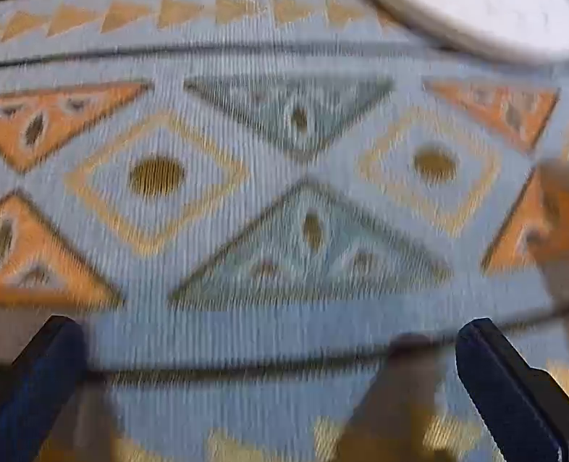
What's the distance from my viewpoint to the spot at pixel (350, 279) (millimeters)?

Approx. 132 mm

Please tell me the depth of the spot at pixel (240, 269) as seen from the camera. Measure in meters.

Approx. 0.130 m

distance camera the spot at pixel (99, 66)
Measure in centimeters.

Approx. 16.3 cm

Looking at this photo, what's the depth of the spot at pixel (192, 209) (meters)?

Approx. 0.137 m

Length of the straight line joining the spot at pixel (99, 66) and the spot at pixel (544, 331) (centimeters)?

Approx. 19.6 cm

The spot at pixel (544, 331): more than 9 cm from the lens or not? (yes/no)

Yes

